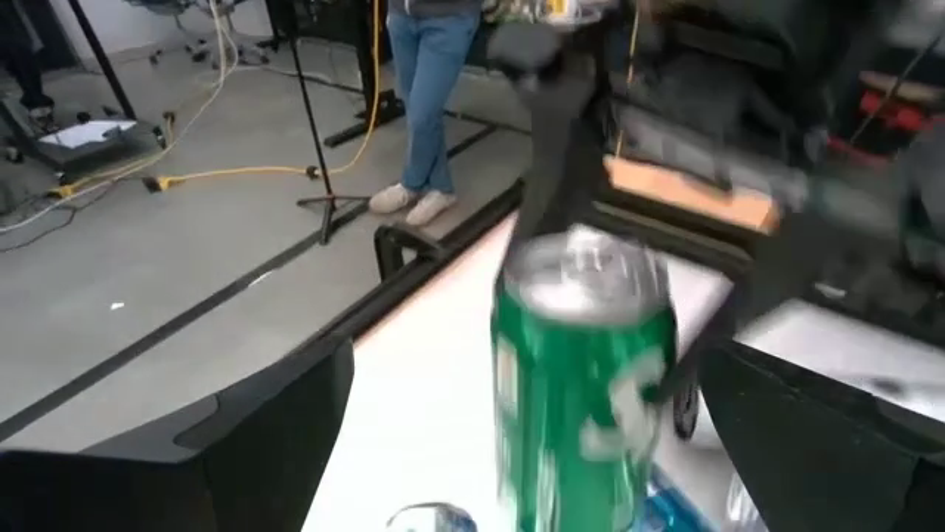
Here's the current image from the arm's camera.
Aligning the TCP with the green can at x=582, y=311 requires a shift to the right.
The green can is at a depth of 14.0 centimeters.
